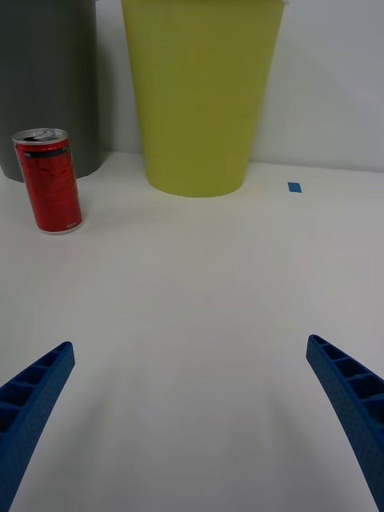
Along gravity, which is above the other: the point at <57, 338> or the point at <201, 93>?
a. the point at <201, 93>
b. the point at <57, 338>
a

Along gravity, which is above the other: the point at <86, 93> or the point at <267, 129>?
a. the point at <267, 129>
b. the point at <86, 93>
b

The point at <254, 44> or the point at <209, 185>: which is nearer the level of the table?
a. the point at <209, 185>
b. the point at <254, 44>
a

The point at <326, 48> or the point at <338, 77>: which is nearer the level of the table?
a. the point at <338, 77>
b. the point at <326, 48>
a

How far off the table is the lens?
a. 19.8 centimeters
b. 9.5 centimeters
a

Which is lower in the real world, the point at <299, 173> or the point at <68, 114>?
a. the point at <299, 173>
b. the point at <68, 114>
a

